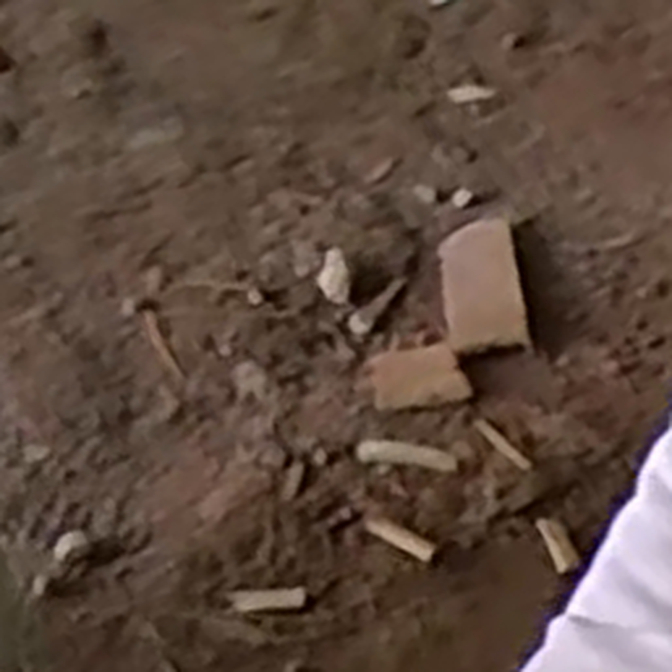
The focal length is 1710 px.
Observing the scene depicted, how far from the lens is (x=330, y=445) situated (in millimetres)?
701

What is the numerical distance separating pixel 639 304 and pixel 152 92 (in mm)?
271

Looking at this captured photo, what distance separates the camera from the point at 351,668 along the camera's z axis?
1.999 feet

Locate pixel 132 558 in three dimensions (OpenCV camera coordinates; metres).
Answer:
(-0.078, 0.084, 0.643)

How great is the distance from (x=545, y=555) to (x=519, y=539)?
13mm

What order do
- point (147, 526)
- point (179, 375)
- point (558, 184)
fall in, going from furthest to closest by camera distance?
1. point (558, 184)
2. point (179, 375)
3. point (147, 526)

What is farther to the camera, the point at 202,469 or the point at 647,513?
the point at 202,469

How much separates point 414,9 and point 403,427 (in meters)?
0.312

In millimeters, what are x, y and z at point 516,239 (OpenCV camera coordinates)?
(84, -44, 809)

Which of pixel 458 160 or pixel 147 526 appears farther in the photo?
pixel 458 160

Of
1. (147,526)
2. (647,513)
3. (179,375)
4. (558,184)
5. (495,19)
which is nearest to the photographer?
(647,513)

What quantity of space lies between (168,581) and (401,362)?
0.160 m

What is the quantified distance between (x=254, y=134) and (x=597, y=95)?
7.01 inches

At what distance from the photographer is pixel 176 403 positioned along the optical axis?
0.715m

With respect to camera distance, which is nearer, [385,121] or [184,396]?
[184,396]

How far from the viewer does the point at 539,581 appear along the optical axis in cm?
64.9

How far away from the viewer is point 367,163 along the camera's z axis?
2.764 feet

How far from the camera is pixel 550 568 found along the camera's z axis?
2.161ft

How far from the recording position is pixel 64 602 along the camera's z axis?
62.2 cm

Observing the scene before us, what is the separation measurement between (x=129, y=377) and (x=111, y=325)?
0.036m

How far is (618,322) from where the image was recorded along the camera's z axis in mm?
774

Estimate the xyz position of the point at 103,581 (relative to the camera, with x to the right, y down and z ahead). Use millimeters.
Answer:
(-87, 92, 633)

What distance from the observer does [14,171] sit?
829 mm
